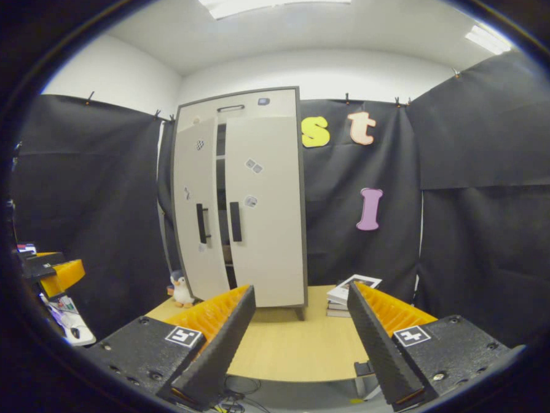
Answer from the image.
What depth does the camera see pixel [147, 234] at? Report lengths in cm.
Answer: About 123.9 cm from the camera.
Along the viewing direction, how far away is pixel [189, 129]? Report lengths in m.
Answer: It's roughly 0.673 m from the lens.
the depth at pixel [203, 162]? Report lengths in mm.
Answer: Depth: 626 mm.
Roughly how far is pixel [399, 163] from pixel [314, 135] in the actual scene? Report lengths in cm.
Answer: Close to 61.2 cm.
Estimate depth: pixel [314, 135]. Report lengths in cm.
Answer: It's 120.9 cm away.
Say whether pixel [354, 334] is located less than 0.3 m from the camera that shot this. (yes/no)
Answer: no
